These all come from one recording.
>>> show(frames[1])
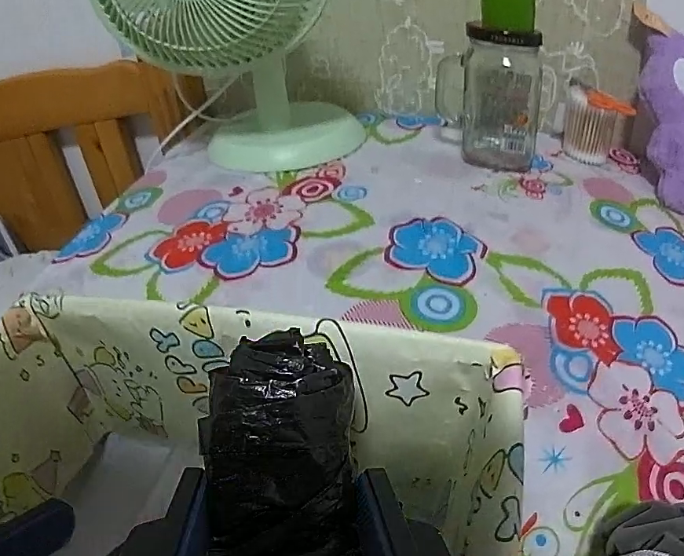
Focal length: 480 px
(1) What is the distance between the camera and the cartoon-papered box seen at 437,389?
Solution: approximately 14.4cm
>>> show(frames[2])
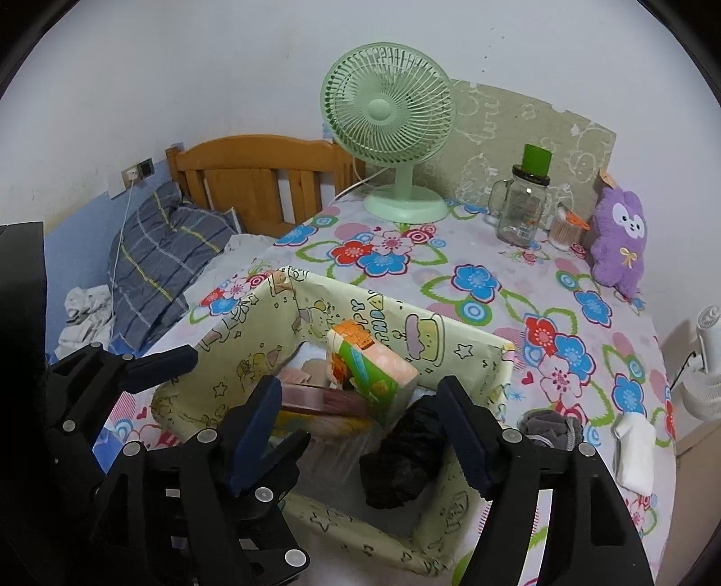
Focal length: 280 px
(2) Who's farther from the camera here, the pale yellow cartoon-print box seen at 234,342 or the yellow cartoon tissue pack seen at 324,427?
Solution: the pale yellow cartoon-print box
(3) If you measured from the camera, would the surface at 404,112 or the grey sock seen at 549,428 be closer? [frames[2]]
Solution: the grey sock seen at 549,428
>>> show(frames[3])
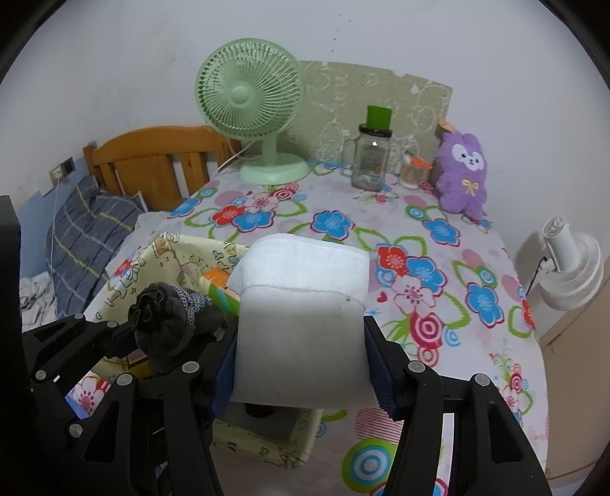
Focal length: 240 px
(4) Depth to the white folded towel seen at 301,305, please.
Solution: approximately 10.2cm
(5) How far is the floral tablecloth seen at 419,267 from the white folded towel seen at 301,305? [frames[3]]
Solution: approximately 28.2cm
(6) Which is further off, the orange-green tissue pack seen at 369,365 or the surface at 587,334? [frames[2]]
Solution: the surface at 587,334
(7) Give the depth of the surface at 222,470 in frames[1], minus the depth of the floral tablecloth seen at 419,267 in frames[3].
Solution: -22.1cm
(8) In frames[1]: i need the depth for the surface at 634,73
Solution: approximately 46.1cm
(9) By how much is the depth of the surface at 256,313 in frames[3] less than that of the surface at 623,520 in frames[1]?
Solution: 5.3cm
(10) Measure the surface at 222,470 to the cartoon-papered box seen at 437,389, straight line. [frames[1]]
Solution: approximately 7.2cm
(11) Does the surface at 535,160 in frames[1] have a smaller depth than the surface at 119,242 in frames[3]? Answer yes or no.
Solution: yes
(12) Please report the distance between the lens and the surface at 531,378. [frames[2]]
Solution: approximately 24.8cm
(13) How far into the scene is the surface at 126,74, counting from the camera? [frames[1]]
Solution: approximately 57.6cm
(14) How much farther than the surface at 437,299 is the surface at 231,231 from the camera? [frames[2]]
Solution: approximately 50.8cm
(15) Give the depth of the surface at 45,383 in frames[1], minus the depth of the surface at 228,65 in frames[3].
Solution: -11.0cm
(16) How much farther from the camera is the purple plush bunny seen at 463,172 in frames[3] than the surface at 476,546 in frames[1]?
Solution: 29.9cm
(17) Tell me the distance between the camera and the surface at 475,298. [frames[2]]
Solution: approximately 34.0cm
